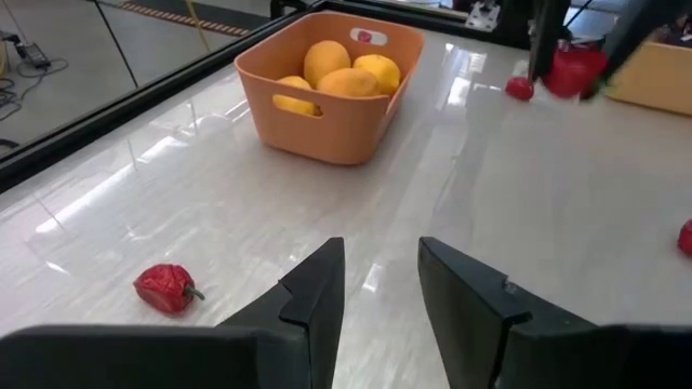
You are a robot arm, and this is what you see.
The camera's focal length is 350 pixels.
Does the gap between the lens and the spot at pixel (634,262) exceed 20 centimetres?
Yep.
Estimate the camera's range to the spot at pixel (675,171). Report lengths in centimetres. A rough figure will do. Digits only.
38
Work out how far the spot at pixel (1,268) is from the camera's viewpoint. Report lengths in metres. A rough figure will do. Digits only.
0.24
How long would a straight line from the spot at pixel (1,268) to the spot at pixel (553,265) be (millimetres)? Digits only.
399
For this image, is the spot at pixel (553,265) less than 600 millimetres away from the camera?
Yep.
